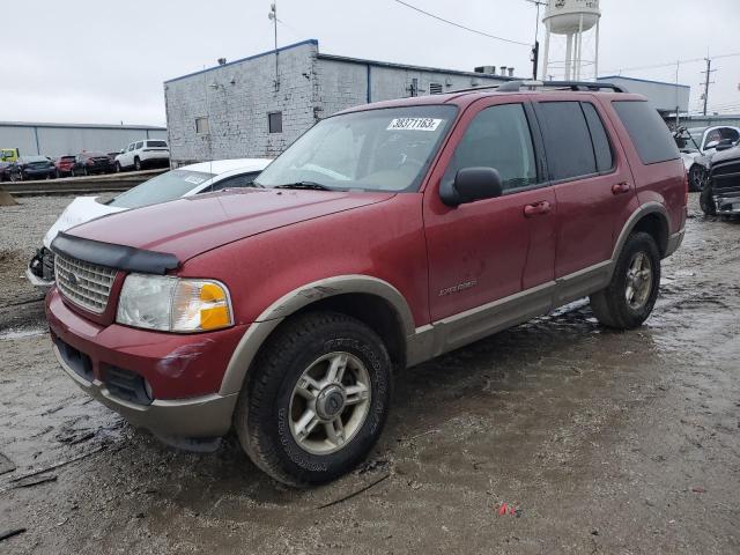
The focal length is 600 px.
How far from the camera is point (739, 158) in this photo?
10.8m

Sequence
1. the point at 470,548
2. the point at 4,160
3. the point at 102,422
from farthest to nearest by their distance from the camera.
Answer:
the point at 4,160, the point at 102,422, the point at 470,548

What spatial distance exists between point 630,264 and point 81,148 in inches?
2214

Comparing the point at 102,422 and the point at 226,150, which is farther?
the point at 226,150

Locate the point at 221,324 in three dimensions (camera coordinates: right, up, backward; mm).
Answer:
(-613, -193, -2492)

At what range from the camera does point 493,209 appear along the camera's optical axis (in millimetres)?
3549

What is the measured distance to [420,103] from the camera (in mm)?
3820

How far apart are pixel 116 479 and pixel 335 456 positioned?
1164 mm

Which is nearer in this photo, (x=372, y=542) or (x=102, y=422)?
(x=372, y=542)

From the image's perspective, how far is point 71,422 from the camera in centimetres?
377

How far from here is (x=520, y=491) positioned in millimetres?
2859

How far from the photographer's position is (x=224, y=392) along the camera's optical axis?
2535 millimetres

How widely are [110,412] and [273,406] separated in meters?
1.77

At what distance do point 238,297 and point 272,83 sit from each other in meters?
22.0

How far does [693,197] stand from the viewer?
1568cm

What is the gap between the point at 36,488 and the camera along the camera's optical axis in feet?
10.0

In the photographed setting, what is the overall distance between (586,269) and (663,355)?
953mm

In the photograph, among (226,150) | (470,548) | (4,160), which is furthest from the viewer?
(4,160)

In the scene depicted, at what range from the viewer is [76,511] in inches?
112

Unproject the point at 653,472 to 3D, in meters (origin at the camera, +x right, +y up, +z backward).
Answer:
(1.40, -0.96, -2.99)

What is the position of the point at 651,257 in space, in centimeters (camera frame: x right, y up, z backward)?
(237, 17, -509)

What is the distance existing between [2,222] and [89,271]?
12.3 meters

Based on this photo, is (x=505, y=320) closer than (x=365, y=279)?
No
